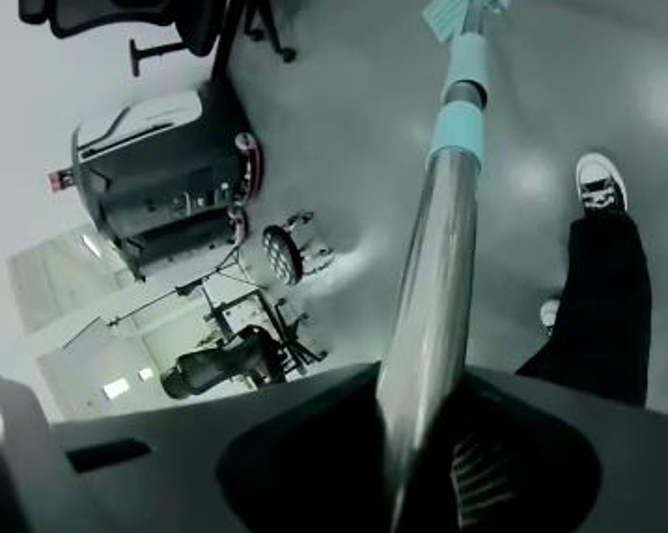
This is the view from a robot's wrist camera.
In this picture, how far from the camera is point <364, 280>?
Answer:
1.40 m from the camera.
How far away does point <219, 209> sit from the point where this was shot?
Answer:
Approximately 2.45 m.
How far off is point <364, 280> from point <624, 146>?
Answer:
I'd say 1.19 m.
I'd like the distance from the camera to point <508, 166>.
Answer:
It's about 0.60 m away.
quick check: point <624, 146> or point <221, 109> closer to cam?
Answer:
Closer: point <624, 146>
Guess how far point <558, 273> is from the lens.
Answer:
Maybe 0.61 m.
Depth reading at point <318, 157>?
Answer:
About 1.27 m.
For the log: distance between point <558, 273> and point <318, 157>?
Answer:
Estimated: 1.10 m.
